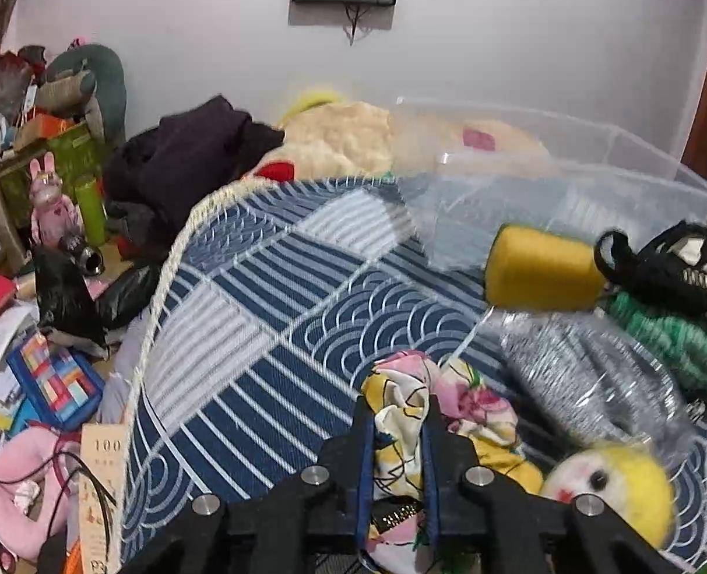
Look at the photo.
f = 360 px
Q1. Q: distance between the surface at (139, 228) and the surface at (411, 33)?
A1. I'd say 127.5 centimetres.

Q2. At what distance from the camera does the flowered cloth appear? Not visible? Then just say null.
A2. It's about 9.7 centimetres away.

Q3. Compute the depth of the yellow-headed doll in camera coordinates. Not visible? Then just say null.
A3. The depth is 6.9 centimetres.

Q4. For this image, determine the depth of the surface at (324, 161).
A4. Its depth is about 61.8 centimetres.

